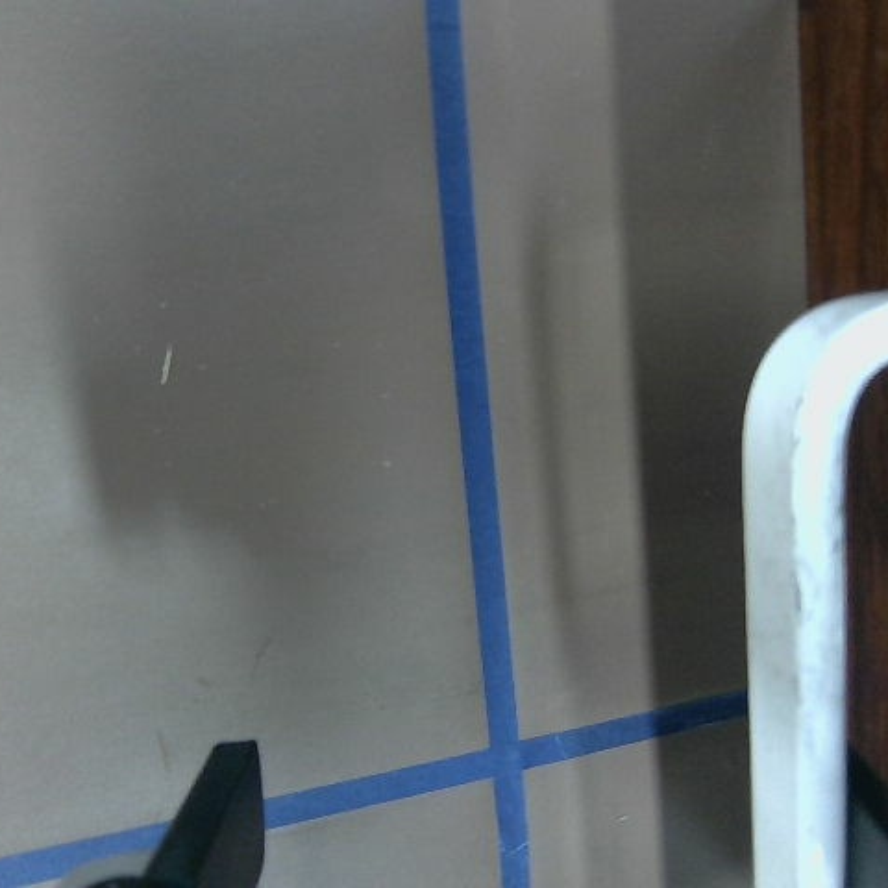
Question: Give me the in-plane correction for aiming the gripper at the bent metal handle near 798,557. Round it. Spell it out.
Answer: right: four centimetres, up: four centimetres

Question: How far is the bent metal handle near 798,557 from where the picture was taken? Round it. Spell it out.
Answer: thirteen centimetres

